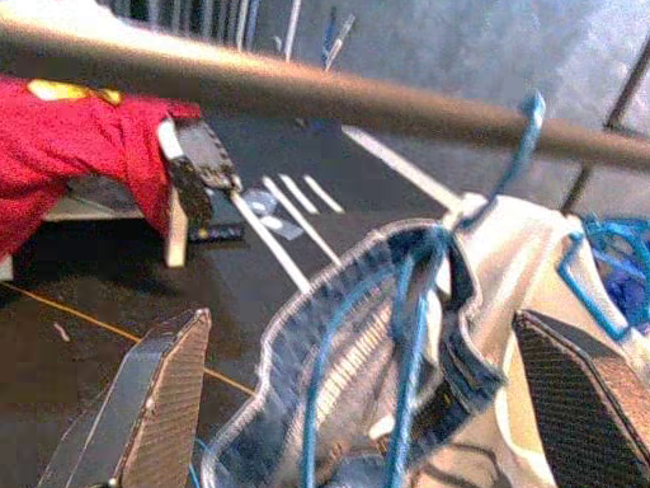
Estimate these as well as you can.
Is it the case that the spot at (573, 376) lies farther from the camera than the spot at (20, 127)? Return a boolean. false
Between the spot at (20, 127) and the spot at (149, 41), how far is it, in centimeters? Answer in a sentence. From the spot at (149, 41) to the spot at (20, 127) it is 104.0 cm.
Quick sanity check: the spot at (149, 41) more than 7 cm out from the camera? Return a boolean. true
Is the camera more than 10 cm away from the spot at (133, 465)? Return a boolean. false
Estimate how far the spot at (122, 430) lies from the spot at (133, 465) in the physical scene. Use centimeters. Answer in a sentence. The actual distance between the spot at (133, 465) and the spot at (122, 430) is close to 0.5 cm.
